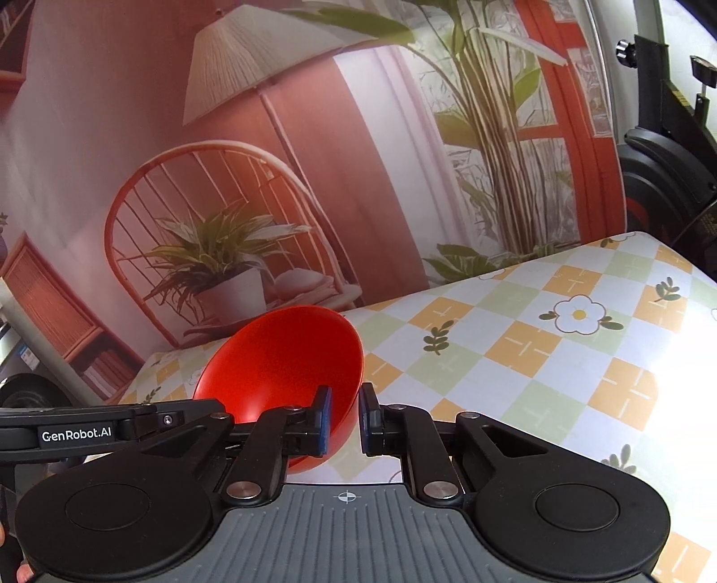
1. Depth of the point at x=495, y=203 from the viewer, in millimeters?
468
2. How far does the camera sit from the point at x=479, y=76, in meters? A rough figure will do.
0.35
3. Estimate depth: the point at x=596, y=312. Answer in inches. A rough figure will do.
10
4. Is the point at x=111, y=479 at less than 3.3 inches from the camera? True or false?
true
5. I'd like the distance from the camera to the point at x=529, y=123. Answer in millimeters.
382
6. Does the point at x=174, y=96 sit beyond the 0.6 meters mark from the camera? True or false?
false
